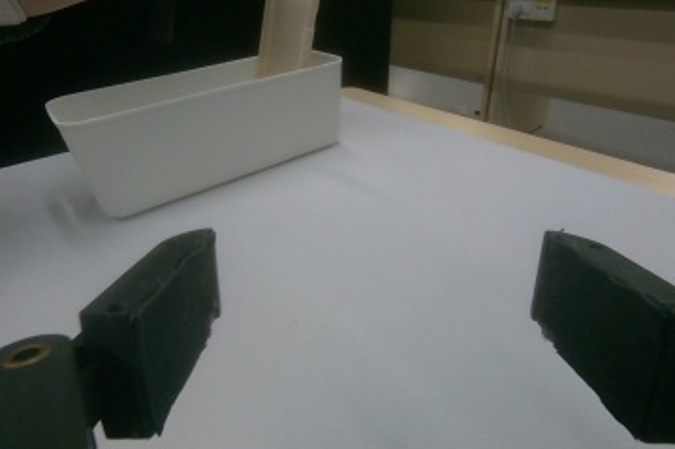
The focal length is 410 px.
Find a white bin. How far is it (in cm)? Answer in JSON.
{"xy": [168, 134], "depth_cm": 35.6}
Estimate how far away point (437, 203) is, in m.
0.371
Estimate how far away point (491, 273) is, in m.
0.293
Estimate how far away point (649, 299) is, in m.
0.068
